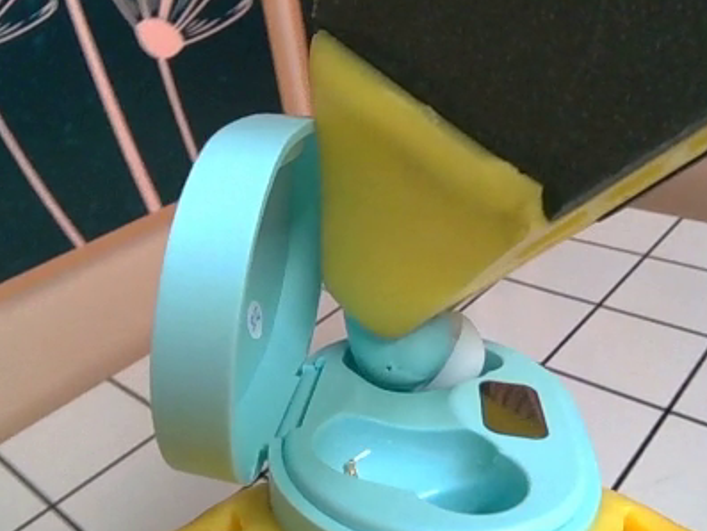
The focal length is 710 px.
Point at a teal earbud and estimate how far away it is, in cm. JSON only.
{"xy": [421, 357], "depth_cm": 10.2}
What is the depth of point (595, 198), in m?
0.078
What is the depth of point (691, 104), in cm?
6.5
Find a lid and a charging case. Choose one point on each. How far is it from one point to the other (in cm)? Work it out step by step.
Lid: at (230, 303), depth ≈ 6.3 cm
Charging case: at (435, 517), depth ≈ 7.0 cm
Offset in the image plane ≈ 2.8 cm
Depth offset = 7.0 - 6.3 = 0.7 cm
Straight-line distance = √(offset in the image plane² + depth offset²) = √(2.8² + 0.7²) = 2.9 cm
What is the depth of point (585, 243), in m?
0.708
